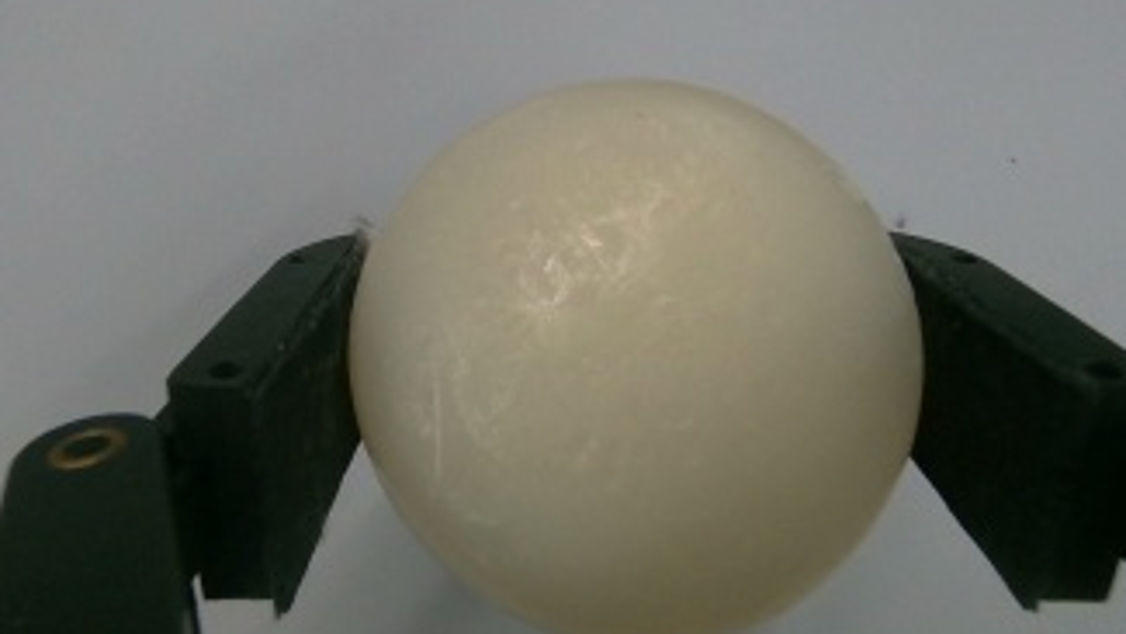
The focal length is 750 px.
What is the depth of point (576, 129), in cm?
8.3
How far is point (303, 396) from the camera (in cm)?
7.5
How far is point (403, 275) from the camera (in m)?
0.082
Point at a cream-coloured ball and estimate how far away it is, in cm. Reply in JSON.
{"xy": [639, 351], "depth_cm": 7.3}
